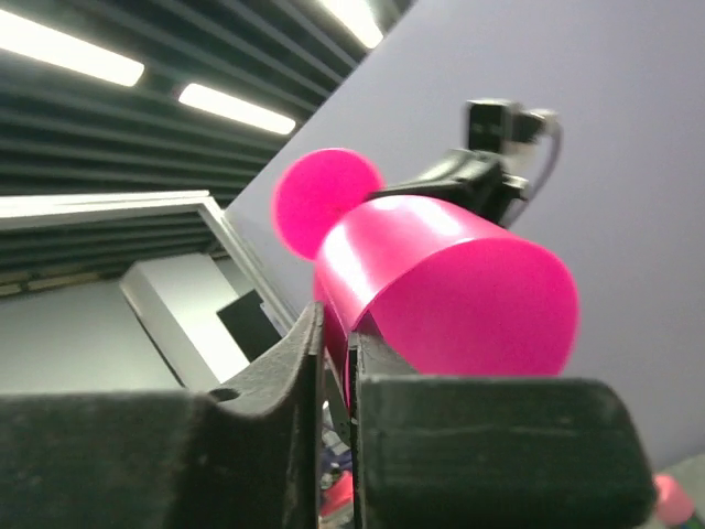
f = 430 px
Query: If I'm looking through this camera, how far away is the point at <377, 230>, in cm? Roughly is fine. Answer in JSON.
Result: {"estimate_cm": 14}
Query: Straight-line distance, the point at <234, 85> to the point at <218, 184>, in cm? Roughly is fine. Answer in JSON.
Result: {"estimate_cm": 88}
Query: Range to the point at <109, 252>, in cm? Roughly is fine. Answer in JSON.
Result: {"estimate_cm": 317}
